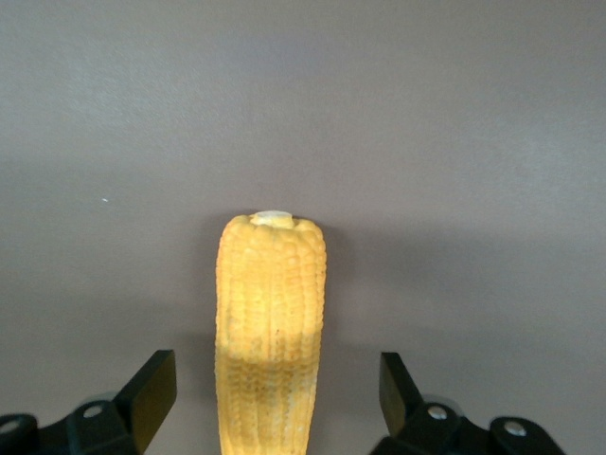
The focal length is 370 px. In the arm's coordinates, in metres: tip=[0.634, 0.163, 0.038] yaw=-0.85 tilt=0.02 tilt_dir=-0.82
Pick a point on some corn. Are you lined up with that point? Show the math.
Corn: at (272, 251)
Spot straight below the gripper: (281, 362)
Error right in the picture: about -0.003 m
Error up in the picture: about 0.052 m
Picture right, in the arm's axes = (cos(yaw), sin(yaw)) = (cos(-0.85), sin(-0.85)) = (0.660, -0.751)
Picture up, in the arm's axes = (-sin(yaw), cos(yaw)) = (0.751, 0.660)
Move = error right * picture right + error up * picture up = -0.003 * (0.660, -0.751) + 0.052 * (0.751, 0.660) = (0.037, 0.037) m
New position = tip + move = (0.634, 0.163) + (0.037, 0.037) = (0.671, 0.200) m
Length of the move = sqrt(0.037^2 + 0.037^2) = 0.052 m
Lined up (within 0.02 m)? 0.052 >= 0.02, so no
